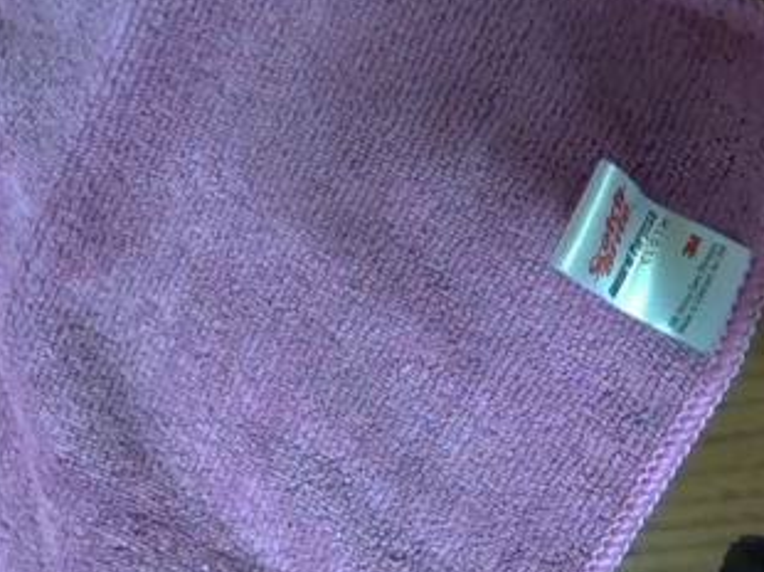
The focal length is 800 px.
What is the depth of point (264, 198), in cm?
16.8
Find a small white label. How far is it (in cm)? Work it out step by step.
Position in the image: (642, 255)
Edges: (577, 212), (731, 309)
Size in the image = √((731 − 577)² + (309 − 212)²) = 182 px
Real size ≈ 3.3 cm
Distance from the camera = focal length × real size / size in the image = 800 × 3.3 / 182 = 14.5 cm
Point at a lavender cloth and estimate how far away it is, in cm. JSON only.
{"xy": [72, 159], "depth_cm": 17.8}
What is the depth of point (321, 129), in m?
0.164
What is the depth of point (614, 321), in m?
0.153
